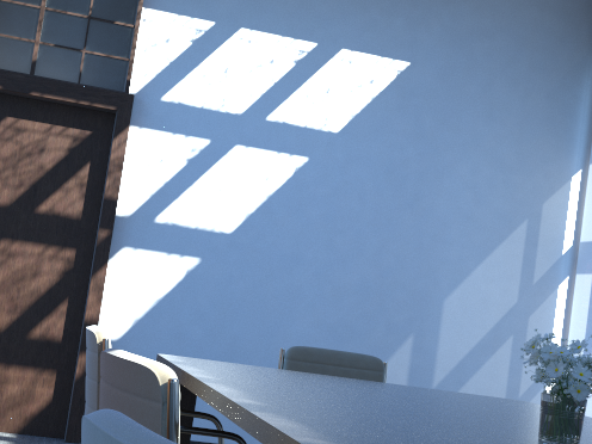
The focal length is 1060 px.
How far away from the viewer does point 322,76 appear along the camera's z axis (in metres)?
7.83

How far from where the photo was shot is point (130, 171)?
747cm

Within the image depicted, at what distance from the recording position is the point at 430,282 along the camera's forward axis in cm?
795

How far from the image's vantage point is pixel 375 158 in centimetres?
790

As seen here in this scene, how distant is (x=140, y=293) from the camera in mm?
7435

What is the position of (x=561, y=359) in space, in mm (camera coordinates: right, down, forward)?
(728, 378, 2884)

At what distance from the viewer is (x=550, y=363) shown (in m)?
2.73

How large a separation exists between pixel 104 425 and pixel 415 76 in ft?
23.3

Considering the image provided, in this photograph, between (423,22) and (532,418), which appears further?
(423,22)

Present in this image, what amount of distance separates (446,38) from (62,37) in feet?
9.39

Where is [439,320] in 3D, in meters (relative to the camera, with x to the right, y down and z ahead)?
(1.08, 0.74, 7.95)

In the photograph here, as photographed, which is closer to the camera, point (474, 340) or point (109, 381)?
point (109, 381)

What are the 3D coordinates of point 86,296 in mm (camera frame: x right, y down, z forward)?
(-1463, 522, 7405)

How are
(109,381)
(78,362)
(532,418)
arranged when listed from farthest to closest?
1. (78,362)
2. (532,418)
3. (109,381)

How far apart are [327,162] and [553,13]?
2.21 m

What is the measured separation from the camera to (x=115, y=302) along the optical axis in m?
7.39

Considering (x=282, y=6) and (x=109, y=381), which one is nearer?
(x=109, y=381)

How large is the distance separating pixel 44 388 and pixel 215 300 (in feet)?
4.34

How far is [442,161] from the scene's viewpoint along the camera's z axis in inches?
316

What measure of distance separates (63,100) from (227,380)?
4.16 meters

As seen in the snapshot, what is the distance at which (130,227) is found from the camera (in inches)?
293

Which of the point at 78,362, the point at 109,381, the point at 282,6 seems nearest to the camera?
the point at 109,381

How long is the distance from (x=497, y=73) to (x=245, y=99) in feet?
6.55
